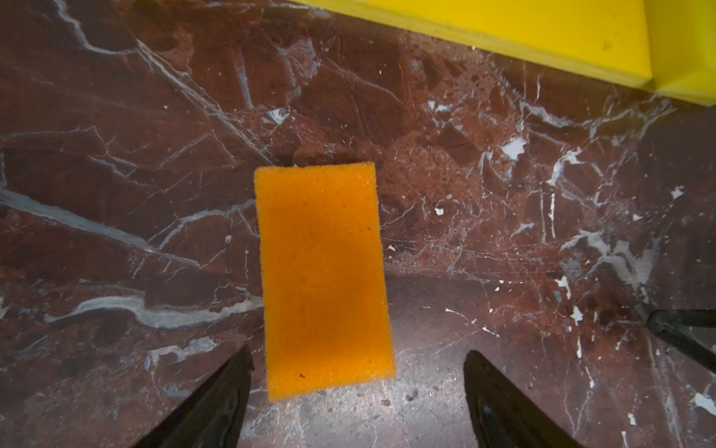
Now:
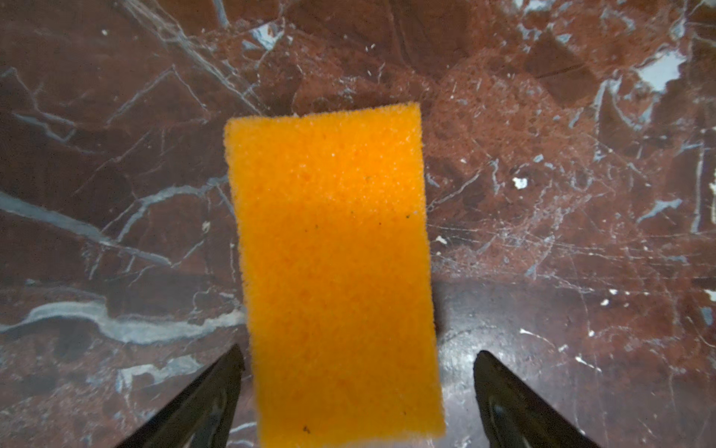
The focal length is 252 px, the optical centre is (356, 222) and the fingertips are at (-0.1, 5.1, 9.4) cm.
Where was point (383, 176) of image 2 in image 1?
[353, 204]
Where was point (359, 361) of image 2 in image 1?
[338, 324]
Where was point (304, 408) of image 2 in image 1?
[300, 360]
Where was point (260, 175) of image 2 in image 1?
[276, 202]
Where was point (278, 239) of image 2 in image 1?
[286, 242]
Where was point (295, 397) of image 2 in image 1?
[295, 352]
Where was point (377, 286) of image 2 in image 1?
[350, 273]
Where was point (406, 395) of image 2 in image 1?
[370, 347]
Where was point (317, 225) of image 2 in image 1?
[312, 234]
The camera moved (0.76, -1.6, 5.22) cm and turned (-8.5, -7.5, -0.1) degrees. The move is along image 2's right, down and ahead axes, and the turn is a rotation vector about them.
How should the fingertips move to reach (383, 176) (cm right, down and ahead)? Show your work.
In image 1: (353, 204)
Lens distortion: small, but non-square pixels can throw off triangulation
Depth ~ 8.8 cm
Right of the camera = (x - centre x) * depth / focal length = (383 - 356) * 8.8 / 252 = 0.9 cm
Down from the camera = (y - centre y) * depth / focal length = (176 - 222) * 8.8 / 252 = -1.6 cm
From the fingertips = (right, down, depth) - fingertips = (0.9, -1.6, 8.8) - (-0.1, 5.1, 9.4) = (1.0, -6.7, -0.6) cm
Between the fingers? no
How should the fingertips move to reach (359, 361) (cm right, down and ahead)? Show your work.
In image 1: (338, 324)
Lens distortion: small
With the camera's turn undone = (338, 324) rotated by (8.5, 7.5, 0.1) degrees = (371, 283)
Shift in y = 283 - 361 = -78 px
Pixels from centre = 283 - 222 = 61 px
Depth = (focal length * move down - pixels from centre * move ahead) / shift = (252 * (-1.6) - 61 * 5.22) / (-78) = (-403.2 - 318.42) / (-78) = -721.62 / (-78) = 9.3 cm
Right of the camera ~ 0.1 cm
Down from the camera ~ 4.7 cm
From the fingertips = (right, down, depth) - fingertips = (0.1, 4.7, 9.3) - (-0.1, 5.1, 9.4) = (0.2, -0.4, -0.1) cm
Between the fingers? yes
